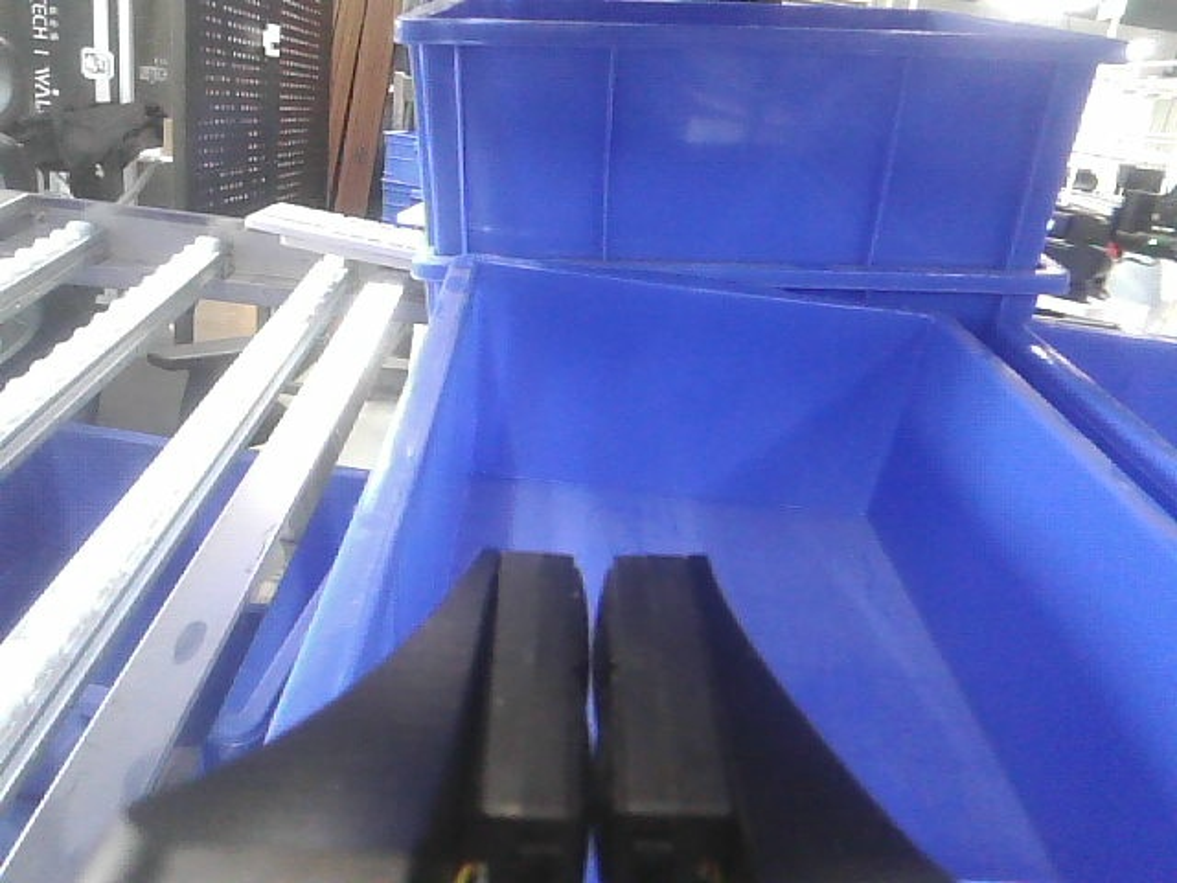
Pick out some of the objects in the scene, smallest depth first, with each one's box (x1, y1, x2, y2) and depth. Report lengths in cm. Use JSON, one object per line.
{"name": "metal roller rail", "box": [0, 258, 353, 809], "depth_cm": 48.8}
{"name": "blue plastic bin", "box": [272, 259, 1177, 883], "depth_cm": 53.7}
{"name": "metal roller rail", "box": [0, 283, 401, 883], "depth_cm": 53.9}
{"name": "blue plastic bin", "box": [397, 0, 1124, 270], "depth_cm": 59.9}
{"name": "blue plastic bin", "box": [410, 248, 1068, 333], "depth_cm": 66.4}
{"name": "blue plastic bin", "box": [997, 320, 1177, 517], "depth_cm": 68.0}
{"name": "metal roller rail", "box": [0, 237, 223, 476], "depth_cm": 70.0}
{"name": "metal roller rail", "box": [0, 221, 103, 322], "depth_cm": 96.3}

